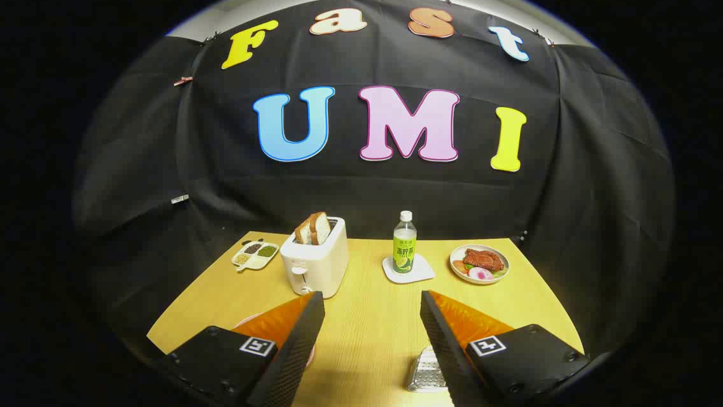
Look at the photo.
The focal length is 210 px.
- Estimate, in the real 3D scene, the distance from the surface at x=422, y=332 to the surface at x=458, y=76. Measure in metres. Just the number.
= 0.922
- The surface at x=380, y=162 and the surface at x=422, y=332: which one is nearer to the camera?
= surface at x=422, y=332
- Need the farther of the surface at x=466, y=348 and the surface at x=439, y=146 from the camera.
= surface at x=439, y=146
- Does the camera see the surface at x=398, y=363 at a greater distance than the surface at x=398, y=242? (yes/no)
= No
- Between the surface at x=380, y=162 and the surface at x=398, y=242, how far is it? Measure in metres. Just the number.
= 0.363
